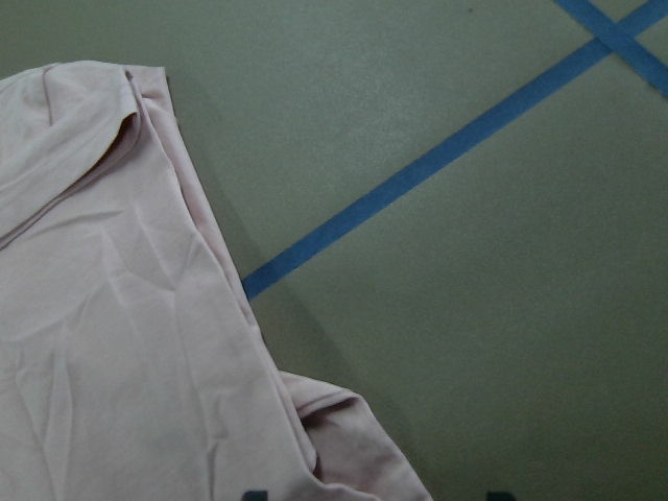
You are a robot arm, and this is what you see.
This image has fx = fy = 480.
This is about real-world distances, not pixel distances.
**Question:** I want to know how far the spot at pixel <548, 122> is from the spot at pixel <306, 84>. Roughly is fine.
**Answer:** 11 cm.

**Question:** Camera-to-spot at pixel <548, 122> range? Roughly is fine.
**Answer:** 20 cm.

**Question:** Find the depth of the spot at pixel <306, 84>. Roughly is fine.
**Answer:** 23 cm.

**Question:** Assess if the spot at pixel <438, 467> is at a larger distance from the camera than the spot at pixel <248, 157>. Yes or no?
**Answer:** No.

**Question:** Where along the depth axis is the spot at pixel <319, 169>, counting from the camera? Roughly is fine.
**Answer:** 22 cm.

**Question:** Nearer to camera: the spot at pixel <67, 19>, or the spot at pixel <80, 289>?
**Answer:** The spot at pixel <80, 289>.

